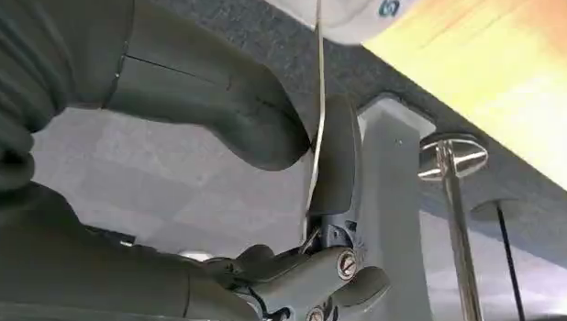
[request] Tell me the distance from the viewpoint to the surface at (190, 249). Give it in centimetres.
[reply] 281.6
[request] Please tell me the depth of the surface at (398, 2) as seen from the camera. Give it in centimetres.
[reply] 16.2
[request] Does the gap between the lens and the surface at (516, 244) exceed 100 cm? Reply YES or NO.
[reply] YES
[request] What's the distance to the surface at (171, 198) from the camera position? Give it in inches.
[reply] 80.9
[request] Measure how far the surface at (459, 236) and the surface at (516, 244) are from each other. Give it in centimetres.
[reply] 142.3
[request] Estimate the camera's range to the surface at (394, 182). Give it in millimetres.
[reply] 1261
